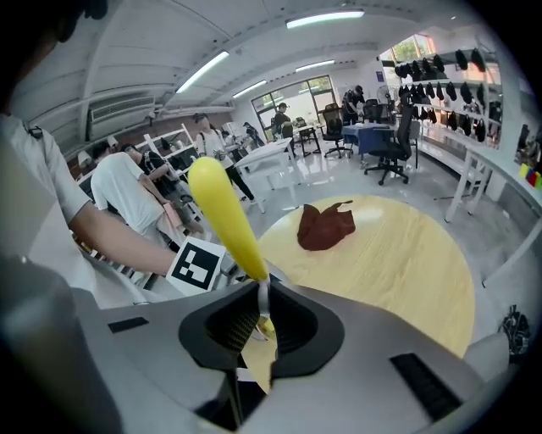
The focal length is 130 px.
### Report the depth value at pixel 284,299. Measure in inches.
about 3.1 in

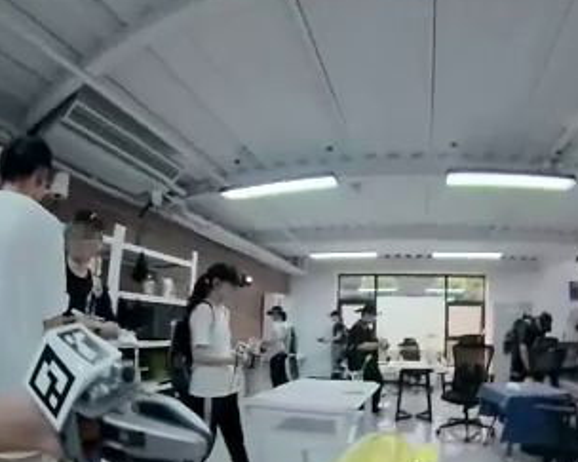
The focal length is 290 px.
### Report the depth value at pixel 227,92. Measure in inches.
about 93.3 in

